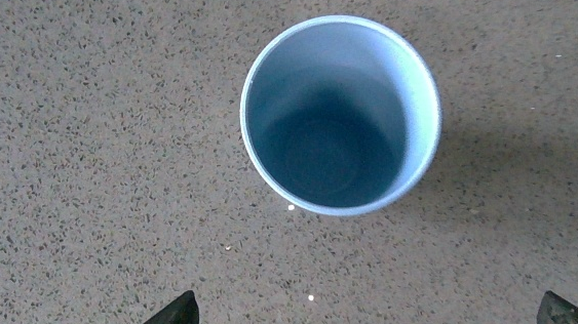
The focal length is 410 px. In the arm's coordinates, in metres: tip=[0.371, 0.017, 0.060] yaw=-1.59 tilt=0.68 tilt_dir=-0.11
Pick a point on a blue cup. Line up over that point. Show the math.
Blue cup: at (342, 111)
Where the gripper would land: (318, 293)
Error right in the picture: about 0.009 m
Error up in the picture: about 0.107 m
Picture right, in the arm's axes = (cos(yaw), sin(yaw)) = (cos(-1.59), sin(-1.59)) = (-0.019, -1.000)
Picture up, in the arm's axes = (-sin(yaw), cos(yaw)) = (1.000, -0.019)
Move = error right * picture right + error up * picture up = 0.009 * (-0.019, -1.000) + 0.107 * (1.000, -0.019) = (0.107, -0.011) m
Target = tip + move = (0.371, 0.017) + (0.107, -0.011) = (0.478, 0.006) m
Length of the move = sqrt(0.107^2 + (-0.011)^2) = 0.108 m
Already lined up (within 0.02 m)? 0.108 >= 0.02, so no
